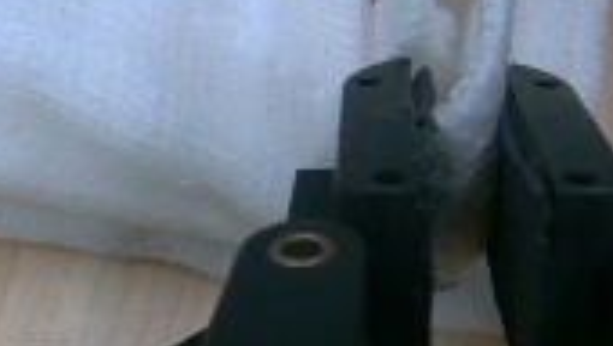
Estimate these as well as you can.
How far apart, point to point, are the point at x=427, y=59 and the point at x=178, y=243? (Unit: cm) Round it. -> 5 centimeters
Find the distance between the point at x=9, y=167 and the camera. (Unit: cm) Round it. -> 11 centimeters
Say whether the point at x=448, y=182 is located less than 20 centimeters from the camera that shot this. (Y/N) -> Y
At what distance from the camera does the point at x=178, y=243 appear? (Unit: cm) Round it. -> 12 centimeters
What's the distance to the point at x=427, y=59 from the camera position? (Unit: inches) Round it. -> 4 inches
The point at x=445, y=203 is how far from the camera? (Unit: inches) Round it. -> 4 inches
